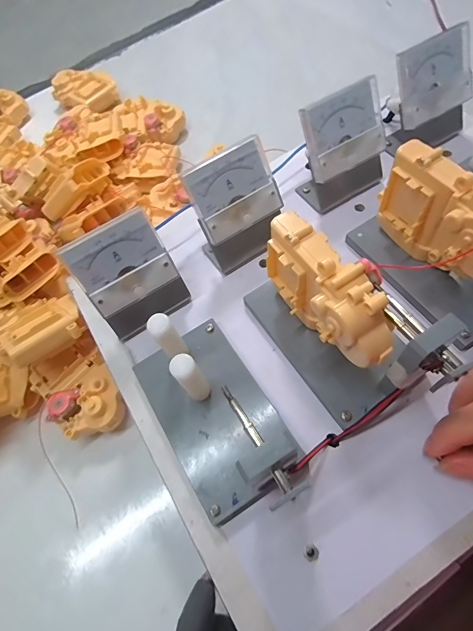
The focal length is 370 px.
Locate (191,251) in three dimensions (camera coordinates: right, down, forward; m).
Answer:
(-0.039, -0.056, 0.321)

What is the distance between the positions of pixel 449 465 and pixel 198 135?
1.583ft

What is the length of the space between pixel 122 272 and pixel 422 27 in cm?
58.9

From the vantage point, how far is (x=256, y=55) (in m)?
0.573

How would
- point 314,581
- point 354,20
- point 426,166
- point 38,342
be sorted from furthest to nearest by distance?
point 354,20 → point 38,342 → point 426,166 → point 314,581

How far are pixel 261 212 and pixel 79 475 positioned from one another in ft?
0.863

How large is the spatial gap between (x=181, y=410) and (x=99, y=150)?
1.125 ft

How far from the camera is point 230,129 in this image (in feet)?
1.676

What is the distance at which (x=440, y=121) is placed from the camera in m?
0.337

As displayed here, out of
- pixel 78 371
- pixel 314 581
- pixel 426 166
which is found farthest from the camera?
pixel 78 371

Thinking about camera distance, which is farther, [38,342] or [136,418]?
[38,342]

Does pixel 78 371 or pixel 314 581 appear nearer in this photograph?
pixel 314 581

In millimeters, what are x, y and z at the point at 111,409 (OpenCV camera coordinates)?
(-105, 79, 309)

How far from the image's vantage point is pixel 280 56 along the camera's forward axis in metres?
0.565

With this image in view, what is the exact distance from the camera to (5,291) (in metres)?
0.328

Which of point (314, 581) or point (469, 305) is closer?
point (314, 581)

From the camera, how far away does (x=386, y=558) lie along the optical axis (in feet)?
0.674

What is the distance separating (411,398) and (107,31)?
776mm

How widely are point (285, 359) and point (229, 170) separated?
142mm

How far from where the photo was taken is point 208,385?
0.822 feet

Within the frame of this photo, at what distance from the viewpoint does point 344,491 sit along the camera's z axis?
225mm

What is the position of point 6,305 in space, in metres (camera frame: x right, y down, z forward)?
(-0.206, -0.009, 0.329)

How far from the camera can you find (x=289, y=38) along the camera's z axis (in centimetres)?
57.9
